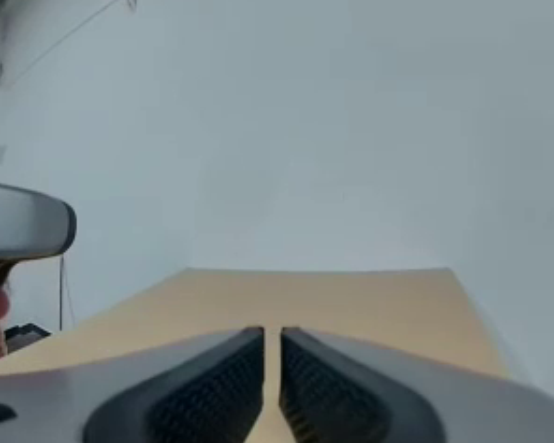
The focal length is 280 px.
> Could you figure out which of point 165,219 and the tabletop located at 296,292 is farther away?
Point 165,219 is farther.
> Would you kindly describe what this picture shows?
A gripper with two dark ridged fingertips faces a bare tan tabletop against a pale wall, with a rounded grey object partly in view at the left.
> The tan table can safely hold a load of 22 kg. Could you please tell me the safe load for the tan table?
22 kg
> The tabletop located at 296,292 from point 388,122, distance? No need to be exact.
Roughly 586 mm.
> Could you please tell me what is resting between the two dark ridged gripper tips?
Nothing; the gap between them is empty.
> Can you tell how far point 292,314 is from the camera? No need to be exact.
Looks like 692 mm.
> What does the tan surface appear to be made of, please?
Possibly wood or a wood-like board.
